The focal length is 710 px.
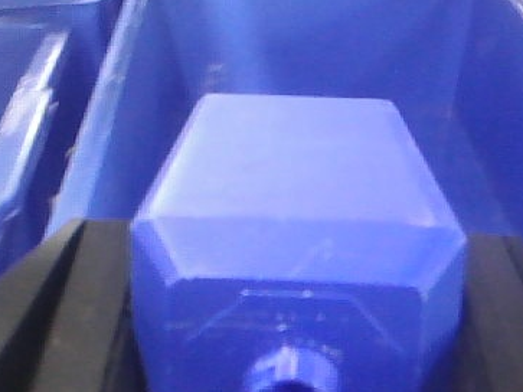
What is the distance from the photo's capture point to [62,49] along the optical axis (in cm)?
55.4

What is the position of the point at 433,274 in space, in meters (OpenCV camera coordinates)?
(0.020, 0.009, 0.084)

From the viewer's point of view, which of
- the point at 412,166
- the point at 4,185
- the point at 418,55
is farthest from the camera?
the point at 418,55

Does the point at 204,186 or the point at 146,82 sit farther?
the point at 146,82

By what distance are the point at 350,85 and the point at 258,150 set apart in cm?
65.3

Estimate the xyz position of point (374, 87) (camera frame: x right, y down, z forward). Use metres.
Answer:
(0.119, -0.115, 0.742)

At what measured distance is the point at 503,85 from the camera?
613 mm

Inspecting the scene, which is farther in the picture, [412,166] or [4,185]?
[4,185]

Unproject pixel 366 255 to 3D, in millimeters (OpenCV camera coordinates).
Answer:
(12, 7, 85)

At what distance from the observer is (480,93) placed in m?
0.671

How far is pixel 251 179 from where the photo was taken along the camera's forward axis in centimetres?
9.7

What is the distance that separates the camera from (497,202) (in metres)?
0.634

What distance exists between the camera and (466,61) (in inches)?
27.69

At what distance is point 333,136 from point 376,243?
0.089 ft

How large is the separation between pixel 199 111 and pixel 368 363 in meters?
0.057

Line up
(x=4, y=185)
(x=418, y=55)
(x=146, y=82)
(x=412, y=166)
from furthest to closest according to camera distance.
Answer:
(x=418, y=55) → (x=146, y=82) → (x=4, y=185) → (x=412, y=166)

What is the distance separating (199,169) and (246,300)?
25 mm

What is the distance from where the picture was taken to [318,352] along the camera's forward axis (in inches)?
3.36

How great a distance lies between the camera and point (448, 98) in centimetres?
74.6

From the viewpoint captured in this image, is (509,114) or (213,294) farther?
(509,114)

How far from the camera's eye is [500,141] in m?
0.626

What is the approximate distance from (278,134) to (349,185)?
1.8 centimetres

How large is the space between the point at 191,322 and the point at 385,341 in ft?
0.075
